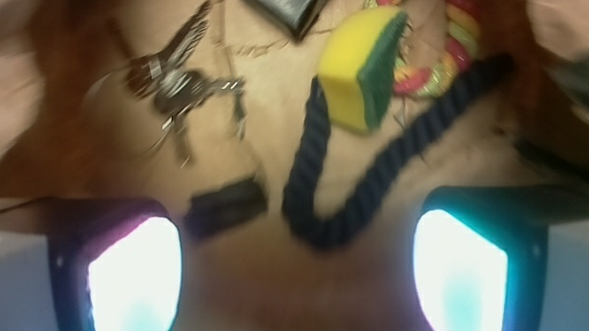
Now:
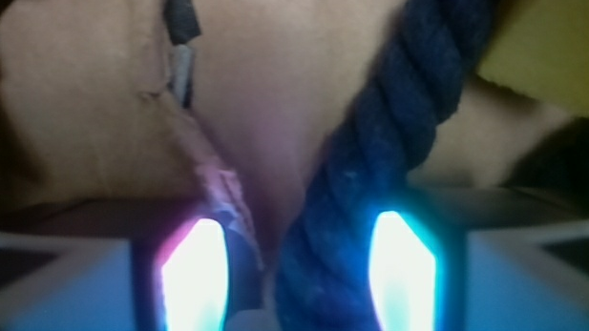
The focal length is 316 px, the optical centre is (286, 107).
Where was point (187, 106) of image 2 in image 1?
[242, 138]
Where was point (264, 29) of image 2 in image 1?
[265, 112]
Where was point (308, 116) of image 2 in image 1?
[282, 140]
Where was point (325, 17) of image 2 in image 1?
[285, 107]
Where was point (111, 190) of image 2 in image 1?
[218, 166]
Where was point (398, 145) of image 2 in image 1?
[306, 147]
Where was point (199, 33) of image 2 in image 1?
[245, 115]
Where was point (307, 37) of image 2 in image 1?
[279, 114]
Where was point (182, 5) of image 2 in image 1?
[240, 107]
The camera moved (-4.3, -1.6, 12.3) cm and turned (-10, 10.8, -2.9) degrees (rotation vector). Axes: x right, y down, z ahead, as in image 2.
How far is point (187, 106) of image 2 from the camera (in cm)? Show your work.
In image 1: (242, 138)
Lens distortion: small
Without the rotation = (242, 138) rotated by (10, -10.8, 2.9) degrees = (179, 79)
Disparity in y = 79 - 106 = -27 px
Pixels from centre = 79 - 107 = -28 px
Depth = (focal length · move down - pixels from centre · move ahead) / disparity = (316 · (-1.6) - (-28) · 12.3) / (-27) = (-505.6 - (-344.4)) / (-27) = -161.2 / (-27) = 6.0 cm
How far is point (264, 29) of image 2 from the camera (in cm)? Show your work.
In image 1: (265, 112)
Lens distortion: small
Without the rotation = (265, 112) rotated by (10, -10.8, 2.9) degrees = (204, 53)
Disparity in x = 204 - 264 = -60 px
Pixels from centre = 204 - 286 = -82 px
Depth = (focal length · move right - pixels from centre · move ahead) / disparity = (316 · (-4.3) - (-82) · 12.3) / (-60) = (-1358.8 - (-1008.6)) / (-60) = -350.2 / (-60) = 5.8 cm
